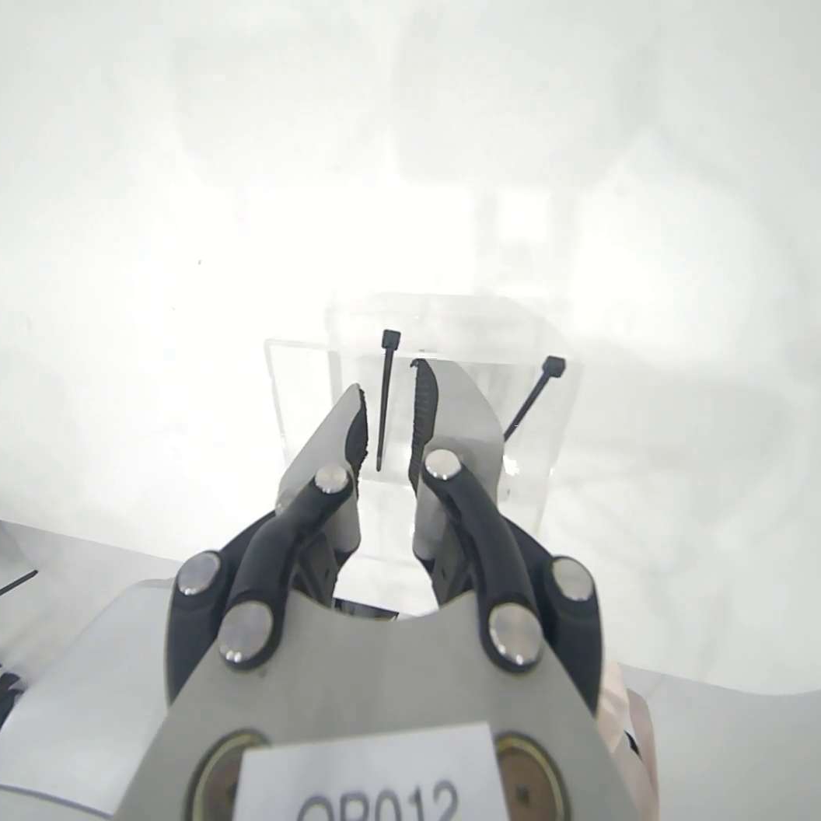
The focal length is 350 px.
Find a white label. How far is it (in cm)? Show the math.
Location: (440, 773)
Edges: (240, 772), (498, 772)
Span in the image = 498 - 240 = 258 px
Actual span ≈ 3.3 cm
Distance from the camera = focal length * actual span / span in the image = 350 * 3.3 / 258 = 4.5 cm
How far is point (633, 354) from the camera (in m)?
0.127
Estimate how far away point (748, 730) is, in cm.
126.5
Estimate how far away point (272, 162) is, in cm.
12.4
